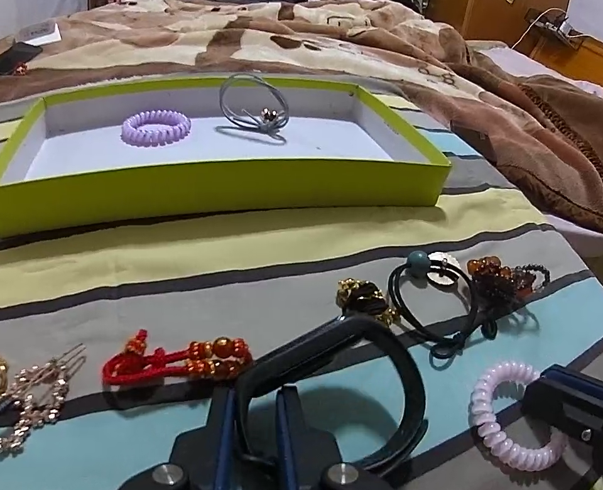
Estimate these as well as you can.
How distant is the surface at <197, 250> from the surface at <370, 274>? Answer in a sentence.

They're about 8.5 cm apart.

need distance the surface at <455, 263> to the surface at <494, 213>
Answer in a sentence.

My estimate is 8.7 cm.

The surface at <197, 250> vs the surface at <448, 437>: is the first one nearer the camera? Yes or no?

No

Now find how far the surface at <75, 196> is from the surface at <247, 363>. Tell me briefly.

About 12.1 cm apart.

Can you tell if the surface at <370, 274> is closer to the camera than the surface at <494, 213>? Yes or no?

Yes

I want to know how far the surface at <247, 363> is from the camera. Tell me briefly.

Close to 13.3 cm.

